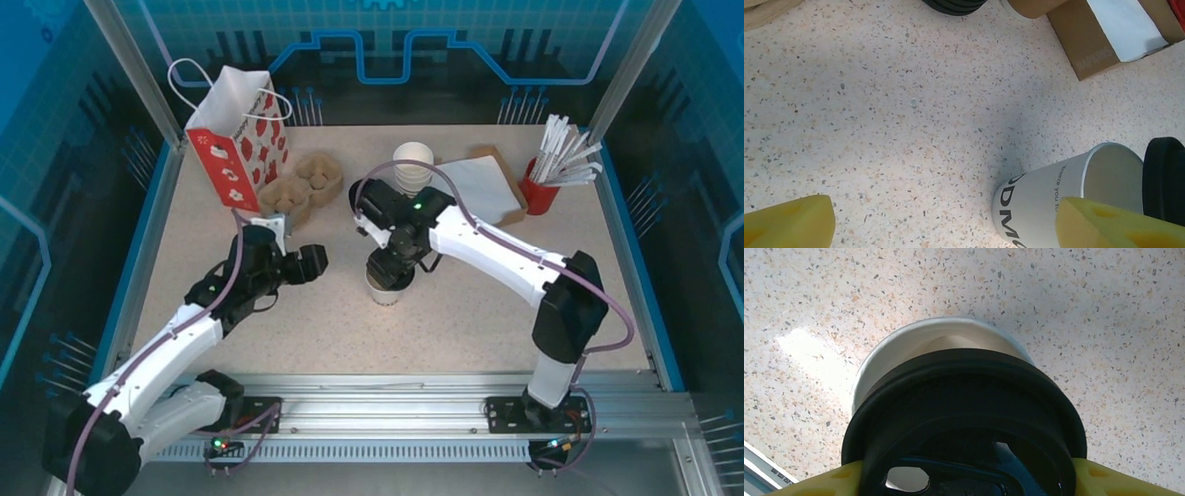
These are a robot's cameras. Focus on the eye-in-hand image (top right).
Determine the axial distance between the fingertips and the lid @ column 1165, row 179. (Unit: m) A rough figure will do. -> roughly 0.06 metres
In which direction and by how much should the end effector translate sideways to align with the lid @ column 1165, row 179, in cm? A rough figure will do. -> 12 centimetres to the right
